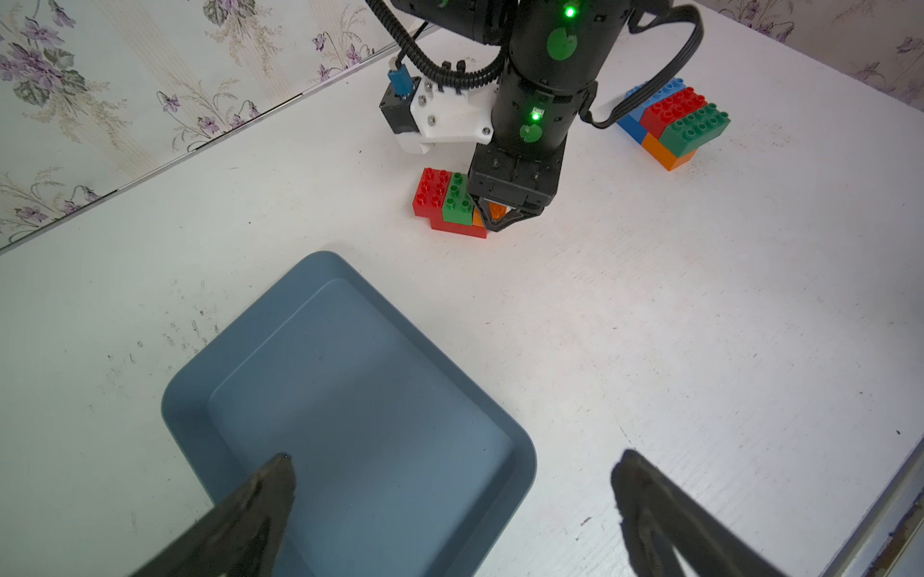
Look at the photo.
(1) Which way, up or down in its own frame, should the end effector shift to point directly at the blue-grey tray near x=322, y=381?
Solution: Down.
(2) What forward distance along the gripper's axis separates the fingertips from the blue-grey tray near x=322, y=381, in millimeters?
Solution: About 171 millimeters.
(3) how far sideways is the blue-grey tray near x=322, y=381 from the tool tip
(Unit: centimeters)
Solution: 12.6 centimeters to the left.
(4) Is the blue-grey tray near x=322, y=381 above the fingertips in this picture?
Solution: Yes.
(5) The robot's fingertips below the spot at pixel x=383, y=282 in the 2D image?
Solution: Yes.
